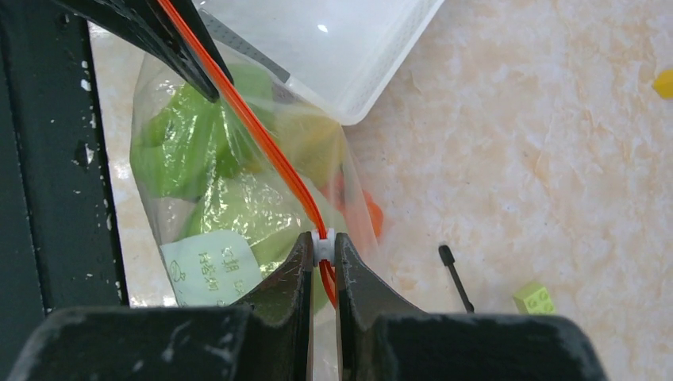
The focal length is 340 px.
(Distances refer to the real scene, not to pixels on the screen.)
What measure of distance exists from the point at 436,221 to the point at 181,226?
288 millimetres

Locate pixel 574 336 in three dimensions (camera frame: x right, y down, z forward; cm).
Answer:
(2.3, 1.4, 3.3)

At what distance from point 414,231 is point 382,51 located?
0.193 metres

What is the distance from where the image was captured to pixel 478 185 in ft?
1.268

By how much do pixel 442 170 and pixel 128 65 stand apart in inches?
12.93

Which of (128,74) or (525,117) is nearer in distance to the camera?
(128,74)

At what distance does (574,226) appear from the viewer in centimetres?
41.4

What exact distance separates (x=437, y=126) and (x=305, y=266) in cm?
31.0

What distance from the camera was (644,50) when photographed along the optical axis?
42.4 centimetres

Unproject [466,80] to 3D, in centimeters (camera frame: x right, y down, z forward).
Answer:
(14.4, -12.4, 37.9)

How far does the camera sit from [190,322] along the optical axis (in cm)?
3.3

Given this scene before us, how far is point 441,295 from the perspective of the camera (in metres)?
0.383

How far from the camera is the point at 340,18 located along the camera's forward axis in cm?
34.9

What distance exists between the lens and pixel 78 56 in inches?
12.01

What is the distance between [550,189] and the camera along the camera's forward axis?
40.5cm

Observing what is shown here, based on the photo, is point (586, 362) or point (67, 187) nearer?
point (586, 362)

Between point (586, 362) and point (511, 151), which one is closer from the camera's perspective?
point (586, 362)
